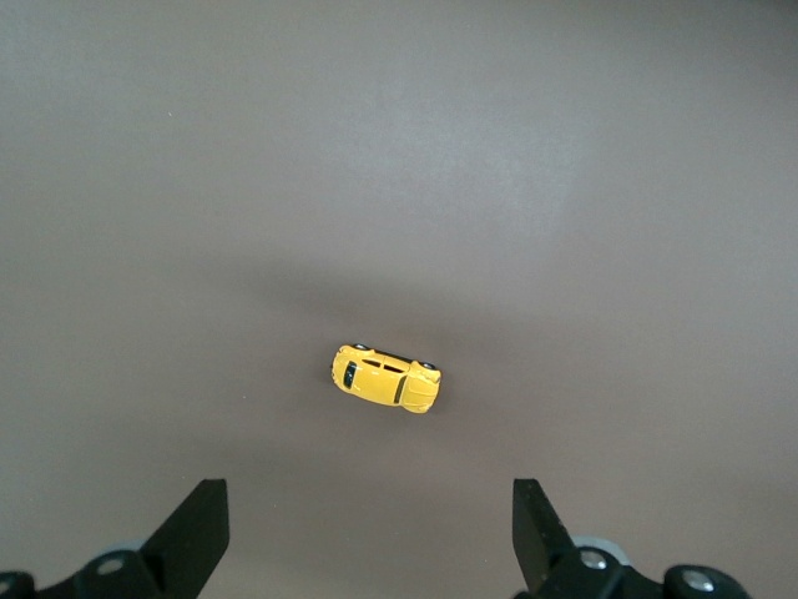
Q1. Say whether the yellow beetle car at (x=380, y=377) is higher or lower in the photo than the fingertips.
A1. Higher

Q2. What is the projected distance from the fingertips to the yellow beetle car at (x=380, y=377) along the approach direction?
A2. 28.6 cm

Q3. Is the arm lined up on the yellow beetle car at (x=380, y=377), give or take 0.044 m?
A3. Yes

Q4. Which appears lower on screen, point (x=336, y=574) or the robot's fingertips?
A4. Point (x=336, y=574)

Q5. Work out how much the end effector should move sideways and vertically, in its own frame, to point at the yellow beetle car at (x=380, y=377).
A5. 1.1 cm to the left / 3.1 cm down

